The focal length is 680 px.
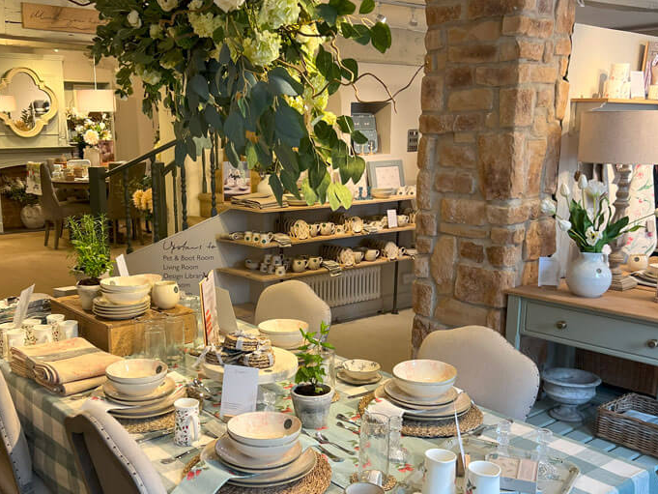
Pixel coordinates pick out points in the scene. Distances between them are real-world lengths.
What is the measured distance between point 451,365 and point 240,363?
0.64 meters

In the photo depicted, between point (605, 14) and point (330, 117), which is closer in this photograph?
point (330, 117)

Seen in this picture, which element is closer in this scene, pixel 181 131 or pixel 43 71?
pixel 181 131

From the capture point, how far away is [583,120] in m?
3.33

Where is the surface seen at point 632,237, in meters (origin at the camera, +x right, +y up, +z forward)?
(1.59, 0.05, 3.75)

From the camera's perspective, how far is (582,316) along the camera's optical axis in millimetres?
3093

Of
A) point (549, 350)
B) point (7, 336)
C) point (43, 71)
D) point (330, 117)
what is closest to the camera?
point (330, 117)

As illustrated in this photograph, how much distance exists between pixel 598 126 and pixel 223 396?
229 cm

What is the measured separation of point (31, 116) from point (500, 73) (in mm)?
7800

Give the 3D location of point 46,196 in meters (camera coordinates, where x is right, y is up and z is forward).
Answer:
(-3.51, 0.63, 8.24)

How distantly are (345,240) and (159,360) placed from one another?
371cm

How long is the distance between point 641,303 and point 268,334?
5.68 feet

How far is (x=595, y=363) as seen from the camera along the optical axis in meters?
3.76

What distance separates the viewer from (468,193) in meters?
3.44

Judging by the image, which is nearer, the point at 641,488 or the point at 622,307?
the point at 641,488

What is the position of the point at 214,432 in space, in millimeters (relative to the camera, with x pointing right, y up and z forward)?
(-303, -489, 1764)

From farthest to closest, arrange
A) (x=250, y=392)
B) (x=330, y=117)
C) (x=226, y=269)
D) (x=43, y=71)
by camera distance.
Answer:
(x=43, y=71), (x=226, y=269), (x=250, y=392), (x=330, y=117)

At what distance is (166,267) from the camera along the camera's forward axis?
4569mm

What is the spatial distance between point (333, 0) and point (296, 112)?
29cm

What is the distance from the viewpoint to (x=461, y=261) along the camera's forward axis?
3520mm

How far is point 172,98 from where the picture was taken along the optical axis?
1.48m

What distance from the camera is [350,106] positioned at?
18.3 ft

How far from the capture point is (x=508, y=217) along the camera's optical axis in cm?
328
